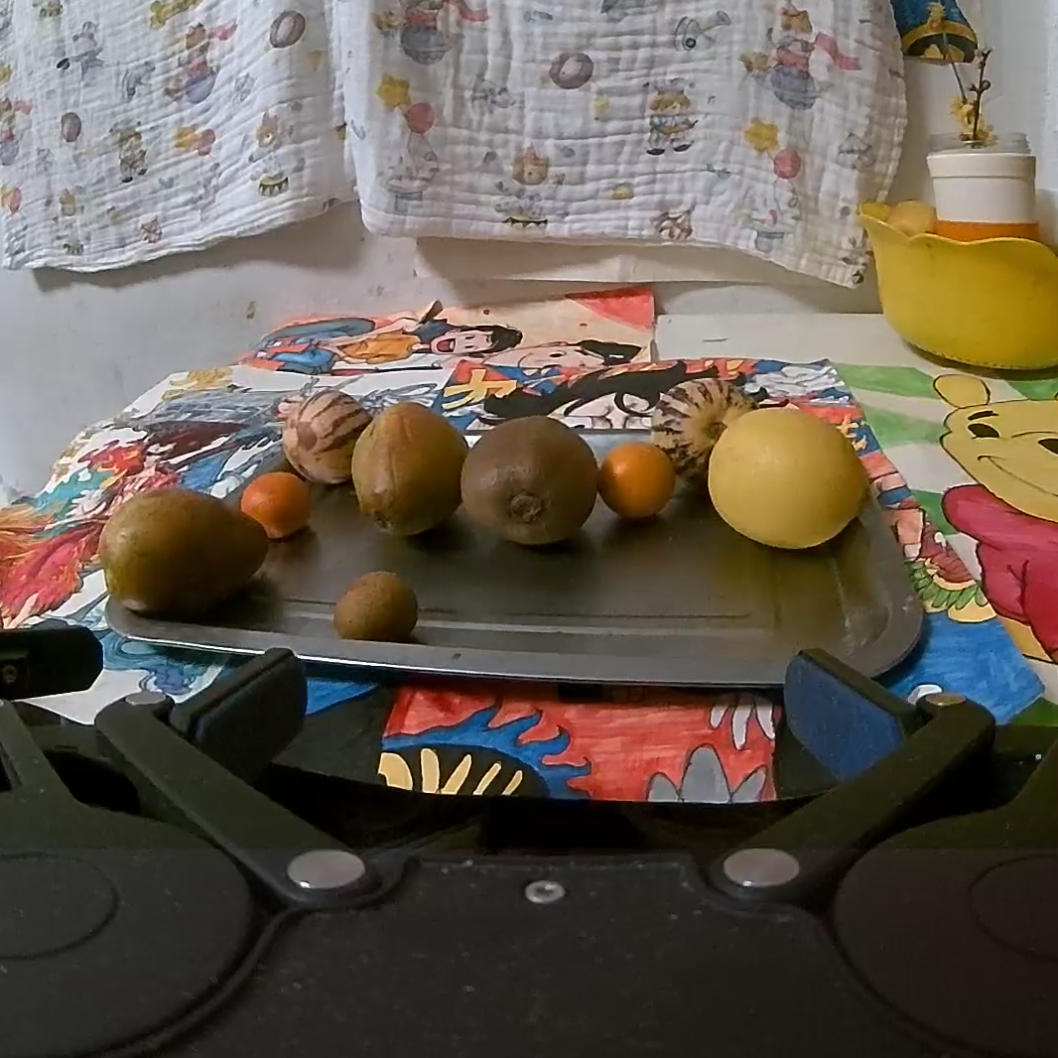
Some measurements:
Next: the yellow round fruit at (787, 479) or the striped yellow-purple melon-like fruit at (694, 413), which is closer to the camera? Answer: yellow round fruit
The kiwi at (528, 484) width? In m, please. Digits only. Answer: 0.054
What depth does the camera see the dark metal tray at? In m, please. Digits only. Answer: 0.263
